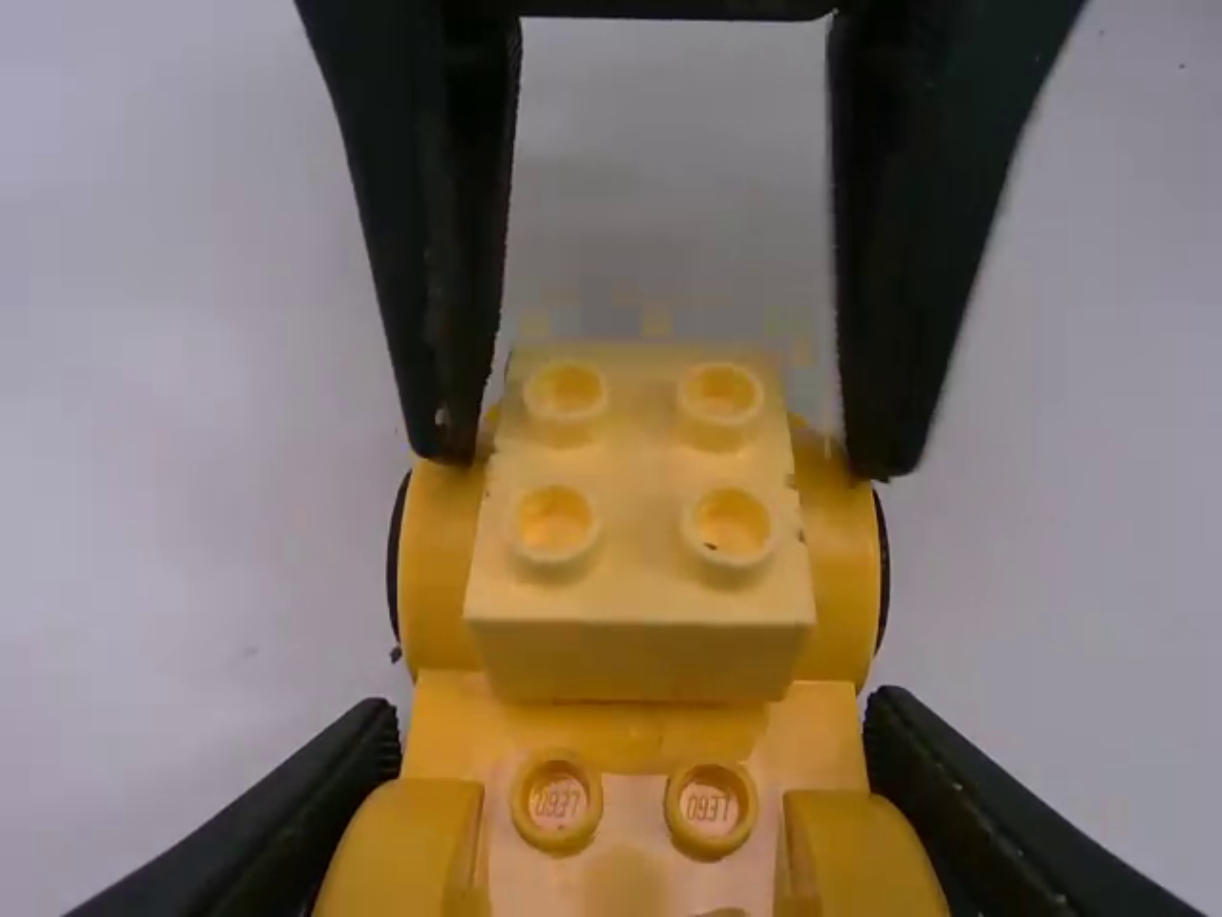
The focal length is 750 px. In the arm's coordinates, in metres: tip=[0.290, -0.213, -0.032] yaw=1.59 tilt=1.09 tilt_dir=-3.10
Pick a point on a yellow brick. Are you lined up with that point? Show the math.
Yellow brick: pixel (640, 575)
Spot straight below the gripper: (631, 736)
Offset right in the image ≈ 0.002 m
Offset up in the image ≈ 0.006 m
Image right, in the arm's axes = (cos(yaw), sin(yaw)) = (cos(1.59), sin(1.59)) = (-0.019, 1.000)
Image up, in the arm's axes = (-sin(yaw), cos(yaw)) = (-1.000, -0.019)
Move = offset right × image right + offset up × image up = 0.002 × (-0.019, 1.000) + 0.006 × (-1.000, -0.019) = (-0.006, 0.002) m
New position = tip + move = (0.290, -0.213) + (-0.006, 0.002) = (0.284, -0.211) m
Distance to move = √((-0.006)² + 0.002²) = 0.006 m
Lined up (within 0.02 m)? 0.006 < 0.02, so yes
